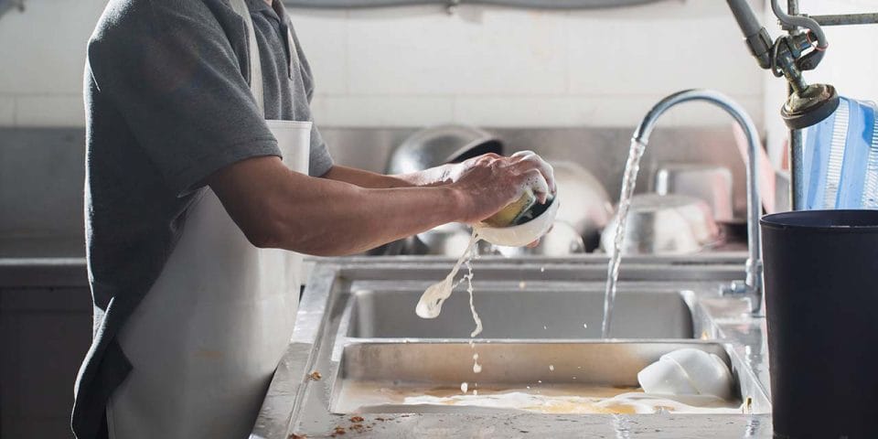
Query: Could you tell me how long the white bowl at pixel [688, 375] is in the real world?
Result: 0.12 meters.
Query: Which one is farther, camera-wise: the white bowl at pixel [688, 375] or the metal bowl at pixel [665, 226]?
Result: The metal bowl.
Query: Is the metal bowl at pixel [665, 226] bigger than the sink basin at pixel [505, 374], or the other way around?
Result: The sink basin.
